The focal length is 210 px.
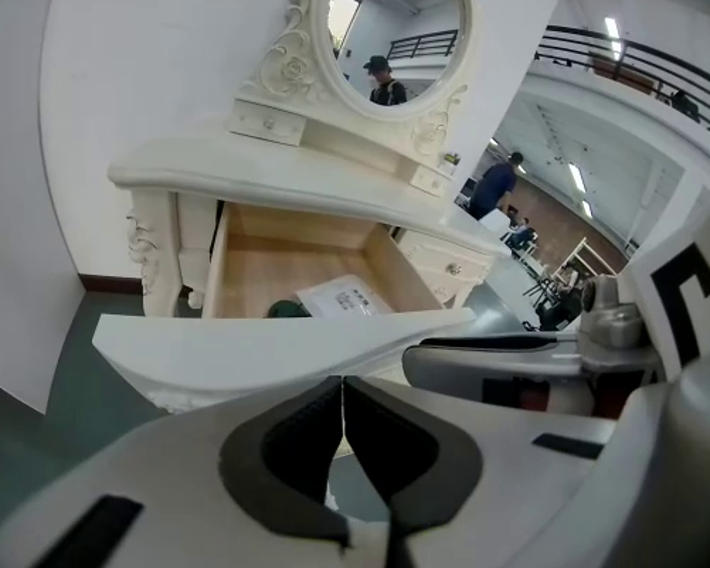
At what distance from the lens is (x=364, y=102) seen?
510 millimetres

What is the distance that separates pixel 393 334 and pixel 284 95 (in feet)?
2.086

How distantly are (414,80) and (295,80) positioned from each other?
40.3cm

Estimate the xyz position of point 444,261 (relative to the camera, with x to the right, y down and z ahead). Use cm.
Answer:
(22.6, -5.6, 51.9)

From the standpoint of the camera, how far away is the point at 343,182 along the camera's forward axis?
1.224ft

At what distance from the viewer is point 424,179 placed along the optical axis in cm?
65.7

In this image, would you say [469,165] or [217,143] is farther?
[469,165]

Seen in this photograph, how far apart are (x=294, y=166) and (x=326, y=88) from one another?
35.3 centimetres

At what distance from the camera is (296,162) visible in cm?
36.6

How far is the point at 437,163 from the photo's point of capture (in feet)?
2.477

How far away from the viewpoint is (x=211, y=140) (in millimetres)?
300

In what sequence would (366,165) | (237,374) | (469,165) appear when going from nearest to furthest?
(237,374)
(366,165)
(469,165)

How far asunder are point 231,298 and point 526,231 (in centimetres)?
642.4

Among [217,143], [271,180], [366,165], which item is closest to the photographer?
[271,180]

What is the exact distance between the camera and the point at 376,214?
35.1 cm

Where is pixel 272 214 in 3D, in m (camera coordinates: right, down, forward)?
(-0.147, -0.124, 0.354)

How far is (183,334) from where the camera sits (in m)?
0.118

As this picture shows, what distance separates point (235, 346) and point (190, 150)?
311 millimetres

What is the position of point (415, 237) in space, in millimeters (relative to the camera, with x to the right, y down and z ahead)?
(129, -98, 439)

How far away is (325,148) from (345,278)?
45.0cm

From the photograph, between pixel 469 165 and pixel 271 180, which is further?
pixel 469 165

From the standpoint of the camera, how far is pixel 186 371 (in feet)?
0.346

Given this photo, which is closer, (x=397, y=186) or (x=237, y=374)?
(x=237, y=374)
